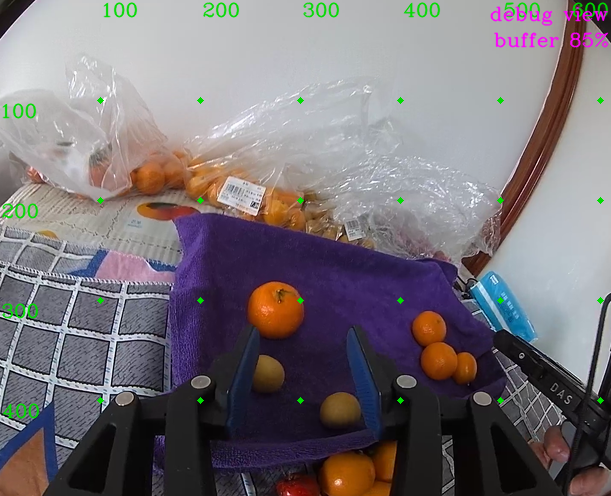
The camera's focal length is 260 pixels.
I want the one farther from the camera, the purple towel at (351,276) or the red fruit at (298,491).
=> the purple towel
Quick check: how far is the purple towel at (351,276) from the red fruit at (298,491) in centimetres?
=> approx. 23.6 centimetres
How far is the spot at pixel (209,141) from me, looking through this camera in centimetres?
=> approx. 30.8 centimetres
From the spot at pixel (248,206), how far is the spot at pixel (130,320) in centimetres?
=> approx. 20.0 centimetres
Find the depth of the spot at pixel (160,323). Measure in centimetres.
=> approx. 15.6 centimetres
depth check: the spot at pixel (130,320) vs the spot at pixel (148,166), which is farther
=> the spot at pixel (148,166)
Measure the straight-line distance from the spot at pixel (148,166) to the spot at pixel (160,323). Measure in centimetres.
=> approx. 21.3 centimetres
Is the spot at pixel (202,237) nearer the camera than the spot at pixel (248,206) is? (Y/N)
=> Y
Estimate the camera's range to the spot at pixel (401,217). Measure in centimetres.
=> approx. 35.7 centimetres
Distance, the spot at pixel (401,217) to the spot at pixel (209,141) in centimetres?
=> approx. 28.2 centimetres
